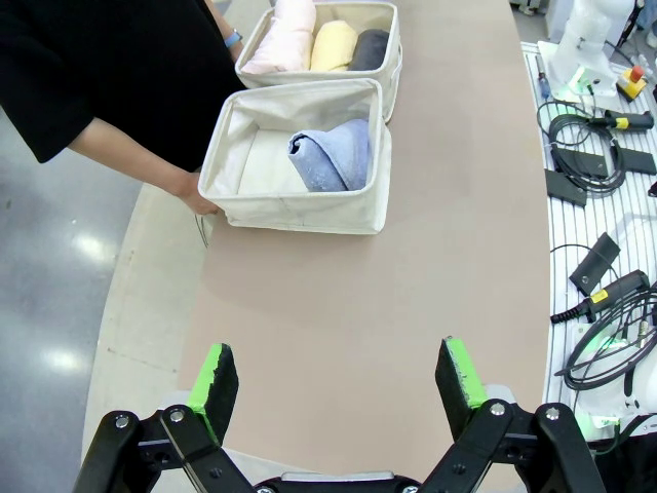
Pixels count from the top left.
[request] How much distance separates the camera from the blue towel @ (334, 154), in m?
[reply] Around 0.503 m.
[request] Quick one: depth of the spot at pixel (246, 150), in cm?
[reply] Roughly 69.7 cm.
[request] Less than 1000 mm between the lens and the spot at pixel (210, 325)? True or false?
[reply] True.
